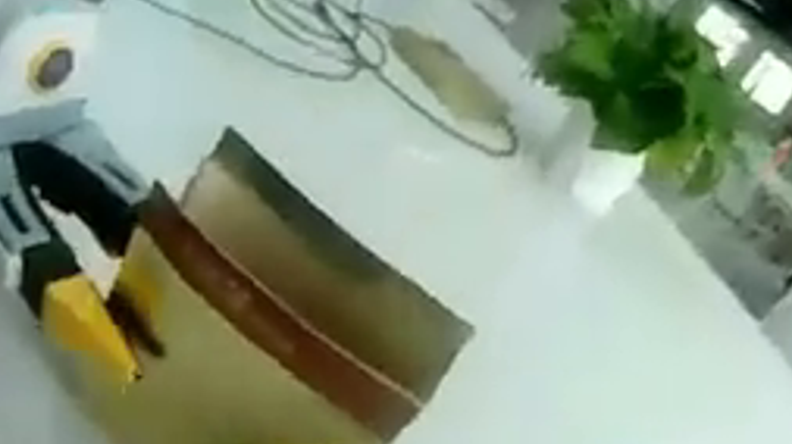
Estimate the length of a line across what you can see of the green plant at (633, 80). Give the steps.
Real span ≈ 26.8 cm
Edges: (558, 44), (733, 128)
Apparent span = √((733 - 558)² + (128 - 44)²) = 194 px
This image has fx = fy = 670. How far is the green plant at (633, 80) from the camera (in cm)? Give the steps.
Distance from the camera = focal length × real span / apparent span = 670 × 26.8 / 194 = 92.6 cm
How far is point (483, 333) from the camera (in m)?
0.555
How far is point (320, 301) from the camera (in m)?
0.223
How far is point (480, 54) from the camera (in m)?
1.368
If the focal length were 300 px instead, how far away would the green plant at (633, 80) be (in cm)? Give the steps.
Distance from the camera = focal length × real span / apparent span = 300 × 26.8 / 194 = 41.4 cm
